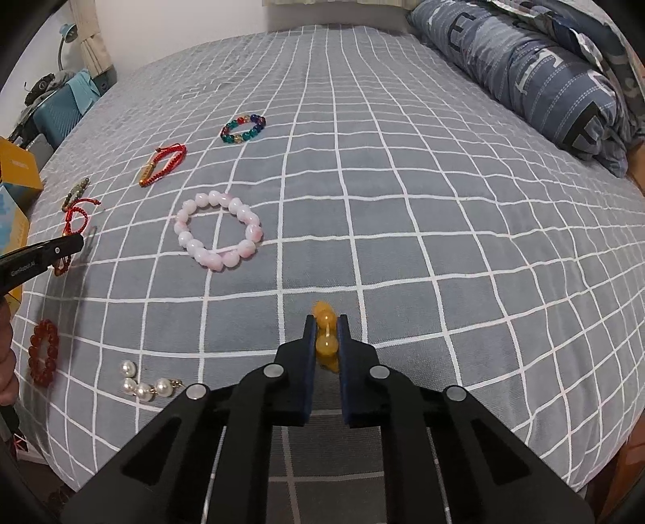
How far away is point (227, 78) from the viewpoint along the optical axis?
1.473 feet

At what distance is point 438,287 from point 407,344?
0.044 m

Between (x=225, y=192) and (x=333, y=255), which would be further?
(x=225, y=192)

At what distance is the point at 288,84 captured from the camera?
38.5cm

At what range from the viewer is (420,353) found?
12.8 cm

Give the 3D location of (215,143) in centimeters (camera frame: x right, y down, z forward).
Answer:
(-13.6, -14.3, 25.1)

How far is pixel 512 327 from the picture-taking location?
0.130 meters

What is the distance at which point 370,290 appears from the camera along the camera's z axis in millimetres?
150

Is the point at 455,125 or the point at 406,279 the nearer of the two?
the point at 406,279

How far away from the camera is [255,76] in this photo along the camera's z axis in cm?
43.4

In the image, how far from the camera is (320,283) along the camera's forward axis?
0.498ft

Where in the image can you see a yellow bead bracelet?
(326, 344)

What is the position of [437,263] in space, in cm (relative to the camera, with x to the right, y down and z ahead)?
(7.4, 0.0, 15.9)

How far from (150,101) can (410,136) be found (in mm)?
690

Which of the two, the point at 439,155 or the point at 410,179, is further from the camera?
the point at 439,155

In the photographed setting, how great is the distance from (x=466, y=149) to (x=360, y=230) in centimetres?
19.2

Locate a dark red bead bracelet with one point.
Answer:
(44, 356)

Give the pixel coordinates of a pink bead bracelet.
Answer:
(219, 229)

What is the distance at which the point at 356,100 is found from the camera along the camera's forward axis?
1.055ft

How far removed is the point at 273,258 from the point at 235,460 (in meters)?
0.130
